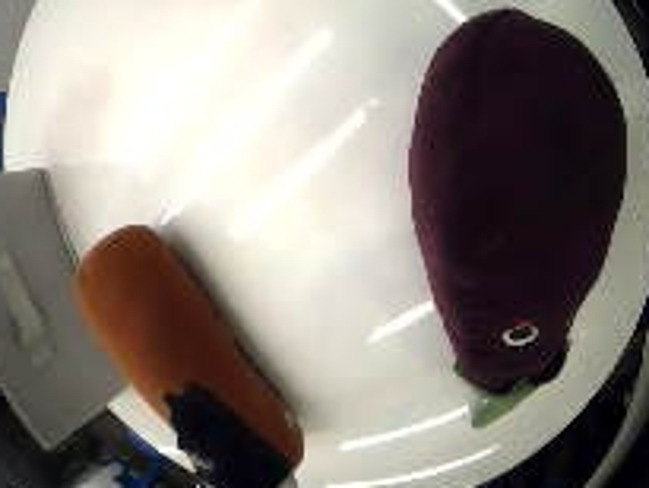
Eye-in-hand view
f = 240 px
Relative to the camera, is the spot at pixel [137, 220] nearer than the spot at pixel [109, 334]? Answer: No.
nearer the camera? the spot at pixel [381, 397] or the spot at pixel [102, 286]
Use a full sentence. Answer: Between the spot at pixel [102, 286] and the spot at pixel [381, 397], the nearer to the camera turns out to be the spot at pixel [102, 286].
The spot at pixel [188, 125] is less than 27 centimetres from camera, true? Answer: Yes.
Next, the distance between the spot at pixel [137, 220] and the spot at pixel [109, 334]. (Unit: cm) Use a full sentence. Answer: The segment joining the spot at pixel [137, 220] and the spot at pixel [109, 334] has a length of 10.0 centimetres.
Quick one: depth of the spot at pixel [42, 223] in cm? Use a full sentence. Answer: From the viewpoint of this photo, the spot at pixel [42, 223] is 15.5 centimetres away.
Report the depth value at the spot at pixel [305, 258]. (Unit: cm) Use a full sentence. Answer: The camera sees the spot at pixel [305, 258] at a depth of 13.6 centimetres.
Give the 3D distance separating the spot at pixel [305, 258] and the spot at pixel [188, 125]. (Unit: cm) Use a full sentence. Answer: The real-world distance between the spot at pixel [305, 258] and the spot at pixel [188, 125] is approximately 11.3 centimetres.
